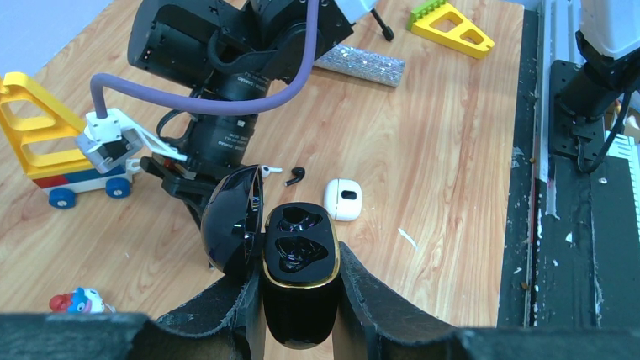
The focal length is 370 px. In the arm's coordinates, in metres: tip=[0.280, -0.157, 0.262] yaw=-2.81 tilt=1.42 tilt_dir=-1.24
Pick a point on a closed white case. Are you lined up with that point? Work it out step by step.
Closed white case: pixel (343, 199)
Going straight down, the gripper lands at: (301, 247)
Offset right in the image ≈ 0.044 m
Offset up in the image ≈ 0.162 m
Image right, in the arm's axes = (cos(yaw), sin(yaw)) = (cos(-2.81), sin(-2.81)) = (-0.946, -0.326)
Image up, in the arm's axes = (-sin(yaw), cos(yaw)) = (0.326, -0.946)
Move = offset right × image right + offset up × image up = 0.044 × (-0.946, -0.326) + 0.162 × (0.326, -0.946) = (0.011, -0.168) m
Target = tip + move = (0.280, -0.157) + (0.011, -0.168) = (0.291, -0.325) m
Length of the move = √(0.011² + (-0.168)²) = 0.168 m
Lined up (within 0.02 m)? 0.168 ≥ 0.02, so no
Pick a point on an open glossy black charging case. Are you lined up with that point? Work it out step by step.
Open glossy black charging case: pixel (301, 277)
Going straight down, the gripper lands at: (301, 247)
Offset right in the image ≈ 0.002 m
Offset up in the image ≈ -0.029 m
Image right, in the arm's axes = (cos(yaw), sin(yaw)) = (cos(-2.81), sin(-2.81)) = (-0.946, -0.326)
Image up, in the arm's axes = (-sin(yaw), cos(yaw)) = (0.326, -0.946)
Move = offset right × image right + offset up × image up = 0.002 × (-0.946, -0.326) + (-0.029) × (0.326, -0.946) = (-0.011, 0.027) m
Target = tip + move = (0.280, -0.157) + (-0.011, 0.027) = (0.269, -0.130) m
Length of the move = √((-0.011)² + 0.027²) = 0.029 m
Lined up (within 0.02 m)? 0.029 ≥ 0.02, so no
